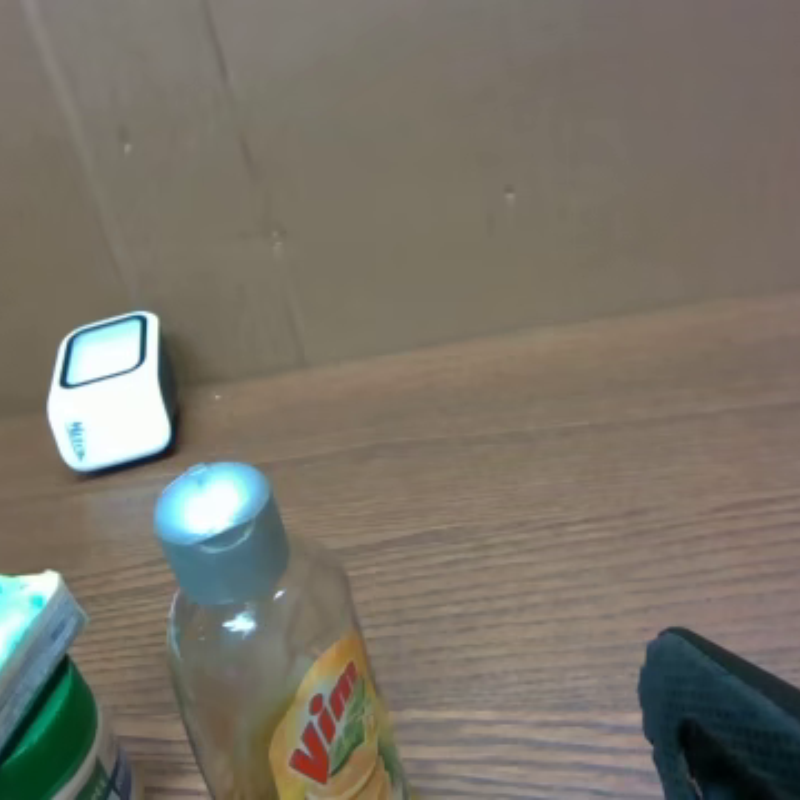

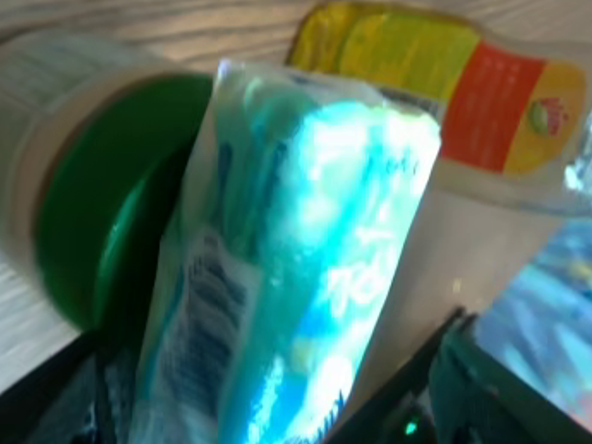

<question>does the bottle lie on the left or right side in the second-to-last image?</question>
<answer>left</answer>
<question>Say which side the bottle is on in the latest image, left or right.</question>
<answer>right</answer>
